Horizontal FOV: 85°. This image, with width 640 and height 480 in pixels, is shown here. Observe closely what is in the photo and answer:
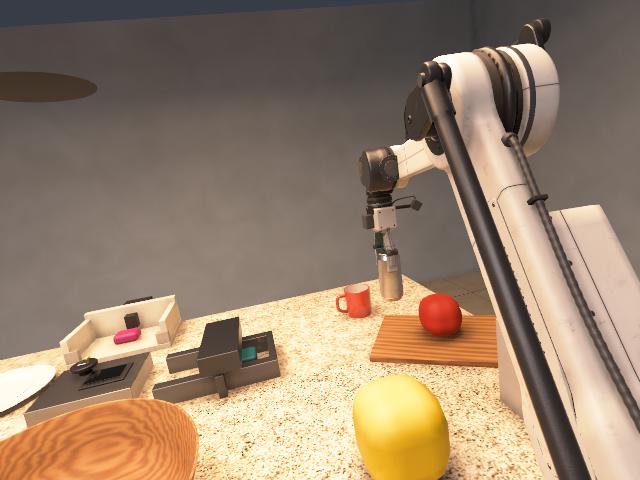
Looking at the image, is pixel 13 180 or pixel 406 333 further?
pixel 13 180

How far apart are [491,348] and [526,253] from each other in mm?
718

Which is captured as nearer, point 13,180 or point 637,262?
point 637,262

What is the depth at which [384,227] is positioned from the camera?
33.92 inches

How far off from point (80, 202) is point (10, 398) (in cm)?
272.0

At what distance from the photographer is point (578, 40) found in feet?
8.88

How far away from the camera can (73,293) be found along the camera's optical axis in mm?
3350

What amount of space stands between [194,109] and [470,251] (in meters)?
3.40

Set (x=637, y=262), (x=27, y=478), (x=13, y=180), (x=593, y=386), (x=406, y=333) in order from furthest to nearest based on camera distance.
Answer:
(x=13, y=180) → (x=637, y=262) → (x=406, y=333) → (x=27, y=478) → (x=593, y=386)

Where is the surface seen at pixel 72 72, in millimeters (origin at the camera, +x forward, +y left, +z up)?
(3074, 2164, 1464)

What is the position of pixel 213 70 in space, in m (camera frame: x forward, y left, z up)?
(3.309, 1.002, 1.595)

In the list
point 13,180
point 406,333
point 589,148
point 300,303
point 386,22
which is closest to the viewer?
point 406,333

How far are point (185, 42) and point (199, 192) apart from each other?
136.4 centimetres

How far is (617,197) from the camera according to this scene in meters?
2.63

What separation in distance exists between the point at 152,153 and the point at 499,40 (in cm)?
353.7

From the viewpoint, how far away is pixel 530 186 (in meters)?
0.27

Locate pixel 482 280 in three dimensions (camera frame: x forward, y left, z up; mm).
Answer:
(3935, -1818, -453)

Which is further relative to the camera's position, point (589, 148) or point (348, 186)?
point (348, 186)

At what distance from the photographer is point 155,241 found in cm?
343.4

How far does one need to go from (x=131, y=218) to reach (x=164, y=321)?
2.57 meters

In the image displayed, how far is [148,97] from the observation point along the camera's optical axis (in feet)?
10.59

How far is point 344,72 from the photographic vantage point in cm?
356.7

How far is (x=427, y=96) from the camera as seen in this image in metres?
0.27
